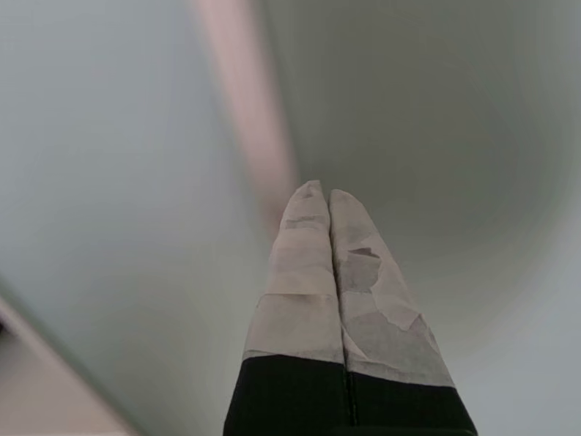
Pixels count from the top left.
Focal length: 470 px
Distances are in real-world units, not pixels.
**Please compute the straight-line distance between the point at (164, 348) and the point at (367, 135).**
Roughly 17.3 cm

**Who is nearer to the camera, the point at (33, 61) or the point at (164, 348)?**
The point at (33, 61)

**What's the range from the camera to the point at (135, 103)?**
Roughly 17.0 cm

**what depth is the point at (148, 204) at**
Roughly 19.9 cm

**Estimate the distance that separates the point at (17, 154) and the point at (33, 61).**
Roughly 4.3 cm

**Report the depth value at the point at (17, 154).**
Roughly 18.5 cm

